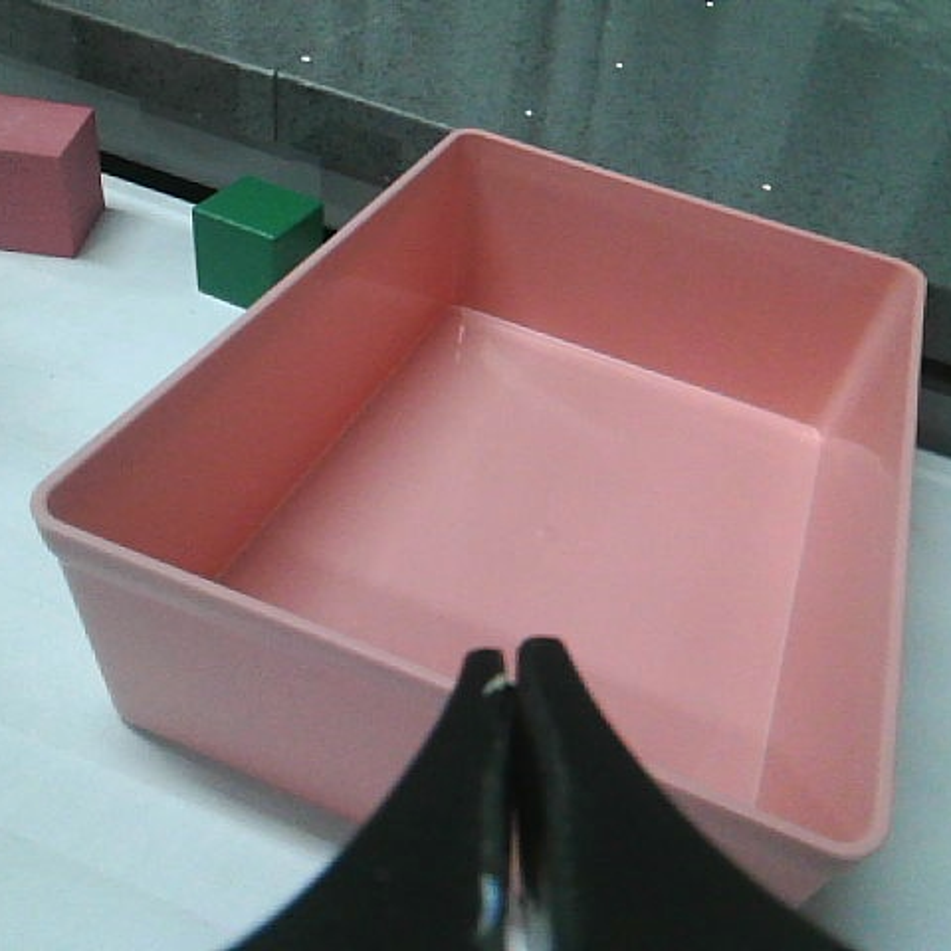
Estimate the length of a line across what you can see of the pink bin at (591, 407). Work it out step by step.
Real size ≈ 24.6 cm
Edge pixels: (120, 420), (904, 567)
Size in pixels = √((904 - 120)² + (567 - 420)²) = 798 px
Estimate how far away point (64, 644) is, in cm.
34.8
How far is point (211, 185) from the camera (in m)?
0.581
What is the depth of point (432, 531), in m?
0.412
